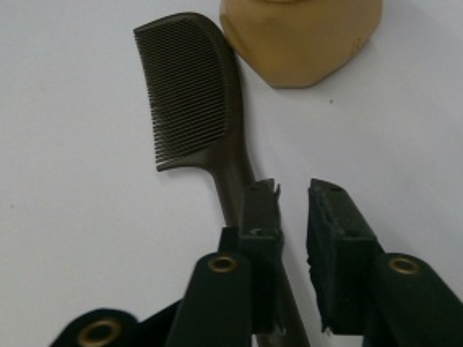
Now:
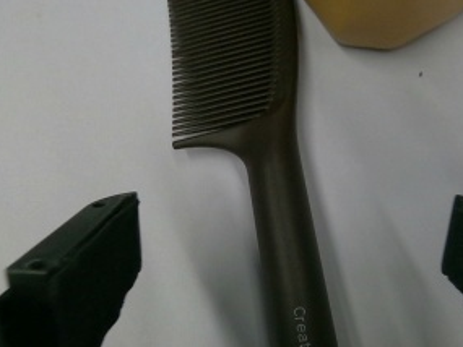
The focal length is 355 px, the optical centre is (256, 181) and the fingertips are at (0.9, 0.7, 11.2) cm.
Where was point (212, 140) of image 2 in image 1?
[185, 161]
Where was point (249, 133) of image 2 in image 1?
[212, 153]
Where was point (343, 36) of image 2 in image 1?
[273, 81]
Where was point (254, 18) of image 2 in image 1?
[208, 75]
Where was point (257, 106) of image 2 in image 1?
[216, 134]
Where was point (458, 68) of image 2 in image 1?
[356, 95]
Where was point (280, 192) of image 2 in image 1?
[238, 188]
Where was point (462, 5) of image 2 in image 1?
[348, 54]
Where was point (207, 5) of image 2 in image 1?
[173, 69]
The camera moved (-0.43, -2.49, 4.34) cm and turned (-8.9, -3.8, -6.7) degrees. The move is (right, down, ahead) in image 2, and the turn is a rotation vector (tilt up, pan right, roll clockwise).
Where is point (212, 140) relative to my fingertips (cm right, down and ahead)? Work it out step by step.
Same point in image 1: (185, 161)
Lens distortion: small
Without the rotation = (185, 161) rotated by (8.9, 3.8, 6.7) degrees = (214, 98)
Disparity in y = 98 - 140 = -42 px
Pixels from centre = 98 - 181 = -83 px
Depth = (focal length × move down - pixels from centre × move ahead) / disparity = (355 × (-2.49) - (-83) × 4.34) / (-42) = (-883.95 - (-360.22)) / (-42) = -523.73 / (-42) = 12.5 cm
Right of the camera = (x - centre x) × depth / focal length = (212 - 256) × 12.5 / 355 = -1.5 cm
Down from the camera = (y - centre y) × depth / focal length = (140 - 181) × 12.5 / 355 = -1.4 cm
Offset = (right, down, depth) - fingertips = (-1.5, -1.4, 12.5) - (0.9, 0.7, 11.2) = (-2.4, -2.1, 1.3) cm
Between the fingers? no
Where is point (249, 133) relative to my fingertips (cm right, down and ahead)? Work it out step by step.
Same point in image 1: (212, 153)
Lens distortion: small
Without the rotation = (212, 153) rotated by (8.9, 3.8, 6.7) degrees = (242, 93)
Disparity in y = 93 - 133 = -40 px
Pixels from centre = 93 - 181 = -88 px
Depth = (focal length × move down - pixels from centre × move ahead) / disparity = (355 × (-2.49) - (-88) × 4.34) / (-40) = (-883.95 - (-381.92)) / (-40) = -502.03 / (-40) = 12.6 cm
Right of the camera = (x - centre x) × depth / focal length = (249 - 256) × 12.6 / 355 = -0.2 cm
Down from the camera = (y - centre y) × depth / focal length = (133 - 181) × 12.6 / 355 = -1.7 cm
Offset = (right, down, depth) - fingertips = (-0.2, -1.7, 12.6) - (0.9, 0.7, 11.2) = (-1.1, -2.4, 1.4) cm
Between the fingers? no
